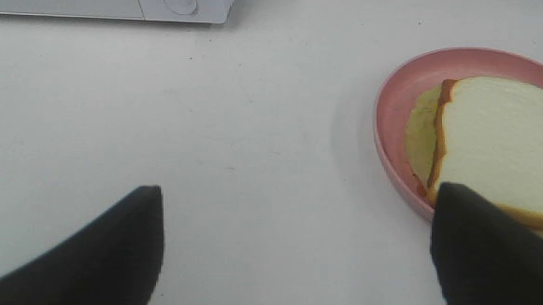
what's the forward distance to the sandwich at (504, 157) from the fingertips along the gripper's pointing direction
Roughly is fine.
The along-axis distance from the fingertips to the sandwich at (504, 157) works out to 217 mm.

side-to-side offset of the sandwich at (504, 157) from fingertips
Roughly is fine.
The left/right displacement of the sandwich at (504, 157) relative to the tool tip is 164 mm to the right.

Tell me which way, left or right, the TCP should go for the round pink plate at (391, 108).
Aligning the TCP with the round pink plate at (391, 108) requires a shift to the right.

